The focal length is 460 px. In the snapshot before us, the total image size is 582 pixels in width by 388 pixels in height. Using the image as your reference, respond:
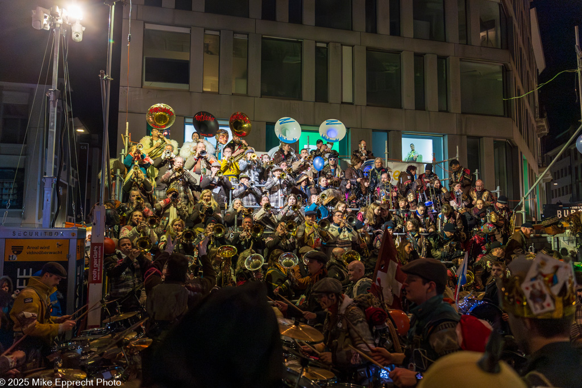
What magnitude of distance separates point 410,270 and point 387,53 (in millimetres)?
21873

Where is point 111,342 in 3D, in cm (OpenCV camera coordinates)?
(-131, 109, 338)

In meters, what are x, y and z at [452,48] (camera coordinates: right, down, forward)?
(8.29, -7.46, 23.73)

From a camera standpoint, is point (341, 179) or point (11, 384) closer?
point (11, 384)

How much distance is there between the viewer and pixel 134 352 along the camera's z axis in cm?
379

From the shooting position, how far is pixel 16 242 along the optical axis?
7398 mm

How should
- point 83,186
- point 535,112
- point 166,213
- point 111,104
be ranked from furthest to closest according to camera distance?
1. point 535,112
2. point 83,186
3. point 111,104
4. point 166,213

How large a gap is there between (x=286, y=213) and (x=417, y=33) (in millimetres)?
16006

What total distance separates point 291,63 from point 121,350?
64.8ft

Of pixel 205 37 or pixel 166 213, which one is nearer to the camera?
pixel 166 213

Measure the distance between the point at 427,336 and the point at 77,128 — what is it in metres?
23.9

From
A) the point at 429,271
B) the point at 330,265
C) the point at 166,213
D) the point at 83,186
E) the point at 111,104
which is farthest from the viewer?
the point at 83,186

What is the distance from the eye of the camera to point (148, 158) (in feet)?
40.6

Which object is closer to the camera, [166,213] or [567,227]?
[166,213]

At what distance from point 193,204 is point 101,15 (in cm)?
893

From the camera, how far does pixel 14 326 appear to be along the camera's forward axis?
4.99 metres

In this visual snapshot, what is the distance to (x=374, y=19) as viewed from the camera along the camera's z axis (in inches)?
922

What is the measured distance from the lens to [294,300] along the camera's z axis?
853 centimetres

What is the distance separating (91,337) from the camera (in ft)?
16.6

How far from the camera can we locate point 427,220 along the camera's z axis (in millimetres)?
13445

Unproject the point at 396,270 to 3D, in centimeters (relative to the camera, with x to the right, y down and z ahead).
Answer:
(133, 95, 580)

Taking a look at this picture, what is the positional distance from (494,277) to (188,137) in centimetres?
1554

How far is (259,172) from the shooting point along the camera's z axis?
44.7 ft
